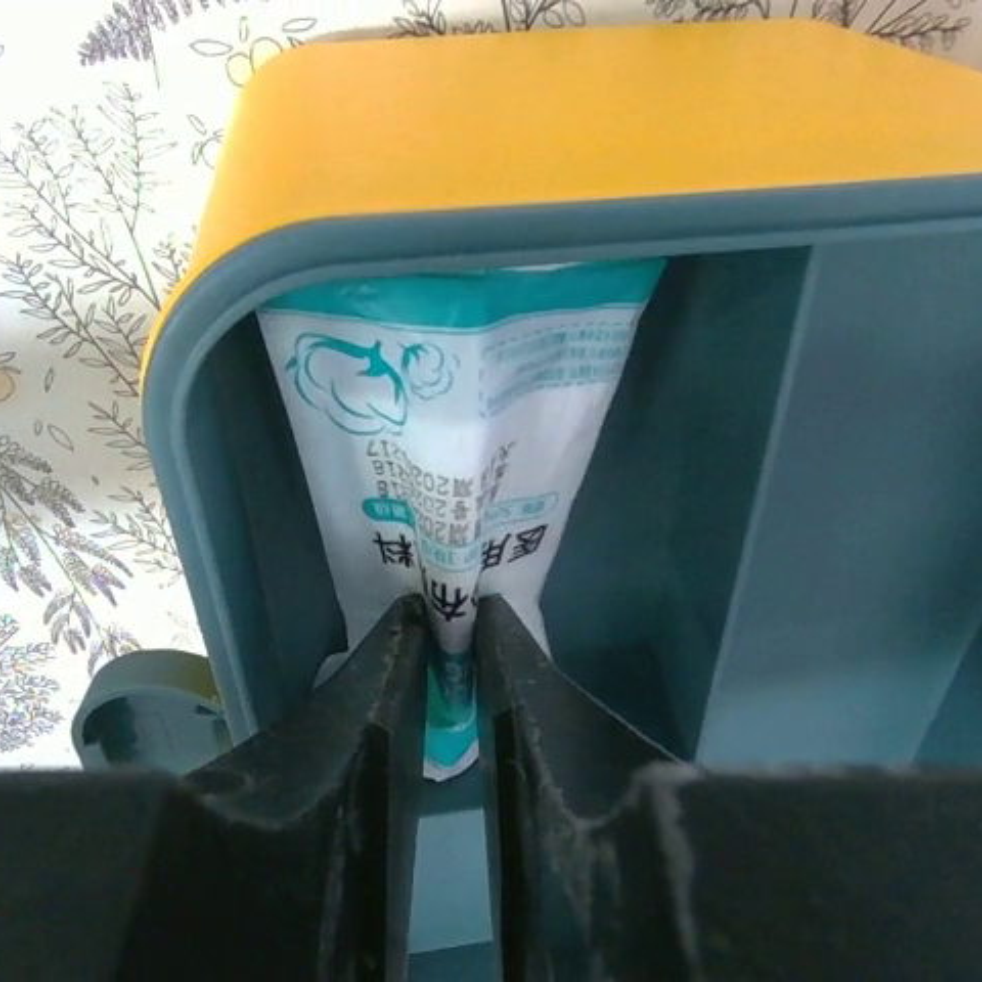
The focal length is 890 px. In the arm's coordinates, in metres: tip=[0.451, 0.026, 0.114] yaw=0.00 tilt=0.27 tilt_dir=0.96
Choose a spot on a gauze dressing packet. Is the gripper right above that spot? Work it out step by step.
Gauze dressing packet: pixel (449, 369)
Where the gripper would land: (449, 609)
Offset right in the image ≈ -0.001 m
Offset up in the image ≈ 0.051 m
Image right, in the arm's axes = (cos(yaw), sin(yaw)) = (cos(0.00), sin(0.00)) = (1.000, 0.000)
Image up, in the arm's axes = (-sin(yaw), cos(yaw)) = (0.000, 1.000)
Move = offset right × image right + offset up × image up = -0.001 × (1.000, 0.000) + 0.051 × (0.000, 1.000) = (-0.001, 0.051) m
Target = tip + move = (0.451, 0.026) + (-0.001, 0.051) = (0.450, 0.077) m
Distance to move = √((-0.001)² + 0.051²) = 0.051 m
Lined up (within 0.02 m)? 0.051 ≥ 0.02, so no
